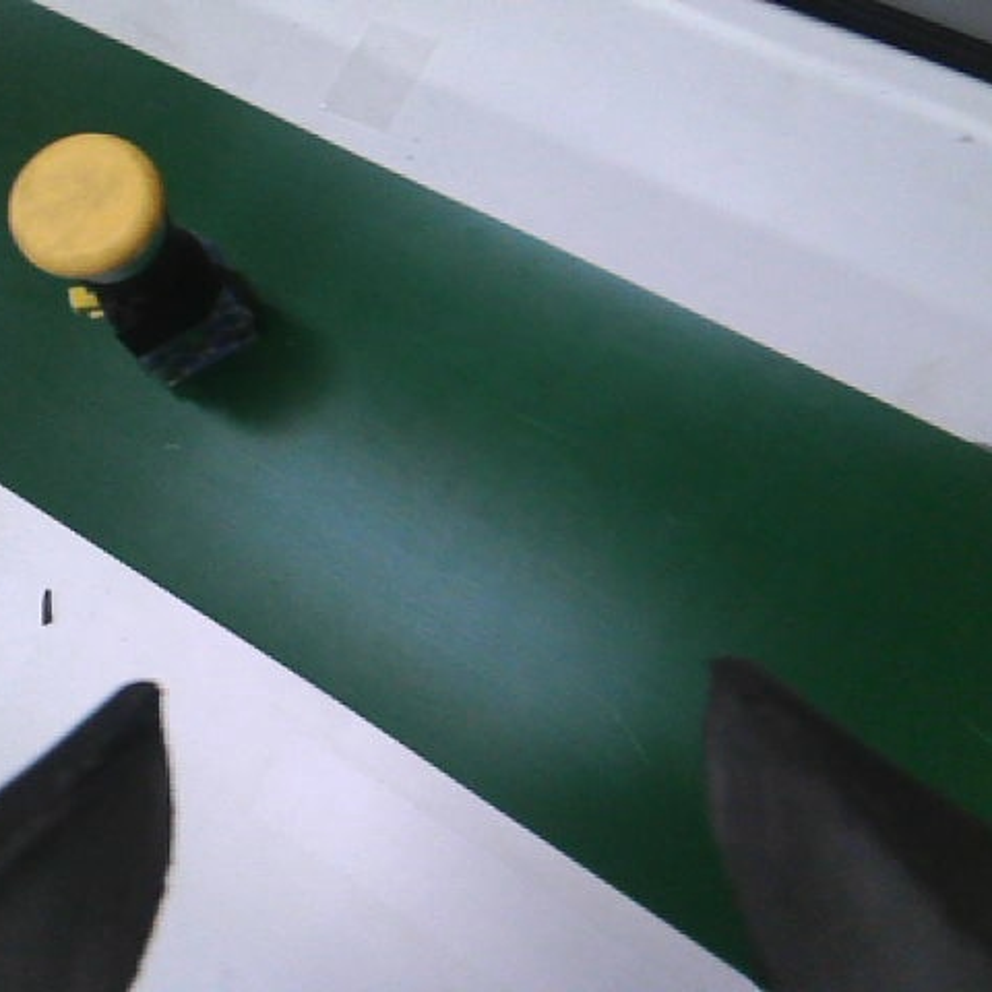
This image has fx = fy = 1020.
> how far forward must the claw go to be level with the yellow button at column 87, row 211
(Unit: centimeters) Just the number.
14.4
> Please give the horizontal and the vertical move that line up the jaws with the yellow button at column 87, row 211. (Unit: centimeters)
8.3 to the left, 4.4 up
